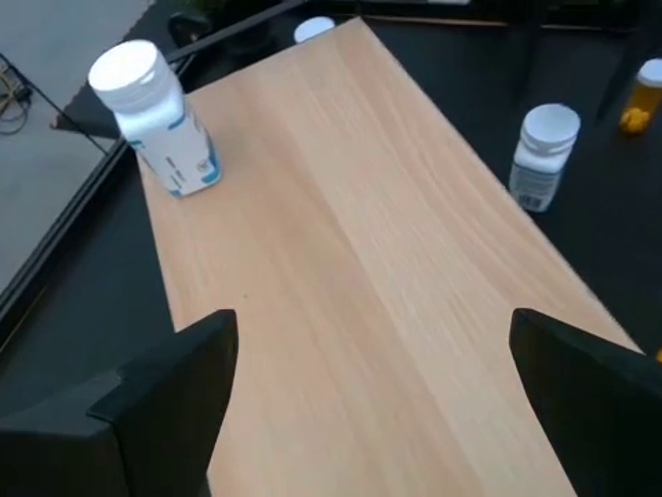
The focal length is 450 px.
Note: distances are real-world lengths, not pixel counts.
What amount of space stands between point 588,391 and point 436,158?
0.206m

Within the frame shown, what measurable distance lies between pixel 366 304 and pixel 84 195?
419 mm

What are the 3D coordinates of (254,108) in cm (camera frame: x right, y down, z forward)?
(-5.5, -10.1, 32.4)

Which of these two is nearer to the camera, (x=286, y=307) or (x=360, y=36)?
(x=286, y=307)

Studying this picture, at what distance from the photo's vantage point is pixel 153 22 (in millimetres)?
2409

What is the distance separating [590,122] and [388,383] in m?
0.372

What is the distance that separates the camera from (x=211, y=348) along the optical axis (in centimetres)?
8.8

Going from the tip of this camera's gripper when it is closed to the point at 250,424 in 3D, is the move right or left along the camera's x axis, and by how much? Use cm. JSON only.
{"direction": "left", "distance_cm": 4.8}

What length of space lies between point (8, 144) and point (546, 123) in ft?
8.403

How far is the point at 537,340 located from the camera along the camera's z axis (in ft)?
0.305

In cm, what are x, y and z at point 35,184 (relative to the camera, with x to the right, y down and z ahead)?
(-131.1, -28.4, 196.1)

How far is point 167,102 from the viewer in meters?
0.244

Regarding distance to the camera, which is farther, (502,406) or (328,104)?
(328,104)

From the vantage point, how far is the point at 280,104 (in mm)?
321

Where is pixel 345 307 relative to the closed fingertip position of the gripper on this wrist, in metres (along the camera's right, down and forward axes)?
(-0.003, 0.010, 0.120)

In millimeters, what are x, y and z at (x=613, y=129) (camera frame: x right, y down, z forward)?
(270, -114, 425)

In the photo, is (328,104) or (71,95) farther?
(71,95)

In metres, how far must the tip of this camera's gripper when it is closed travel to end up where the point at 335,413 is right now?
0.110

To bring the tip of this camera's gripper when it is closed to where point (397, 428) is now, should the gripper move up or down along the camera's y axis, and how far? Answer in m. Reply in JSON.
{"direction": "down", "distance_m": 0.059}

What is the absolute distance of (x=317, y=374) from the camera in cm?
21.5

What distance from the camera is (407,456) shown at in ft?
0.619

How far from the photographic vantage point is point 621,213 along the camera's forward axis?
381mm

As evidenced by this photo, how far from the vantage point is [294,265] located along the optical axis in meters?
0.249

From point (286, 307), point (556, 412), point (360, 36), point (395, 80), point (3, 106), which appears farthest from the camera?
point (3, 106)

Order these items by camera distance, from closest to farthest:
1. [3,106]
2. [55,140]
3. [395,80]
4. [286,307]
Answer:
[286,307]
[395,80]
[55,140]
[3,106]

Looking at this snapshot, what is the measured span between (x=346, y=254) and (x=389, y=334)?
52 millimetres

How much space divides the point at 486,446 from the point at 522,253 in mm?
95
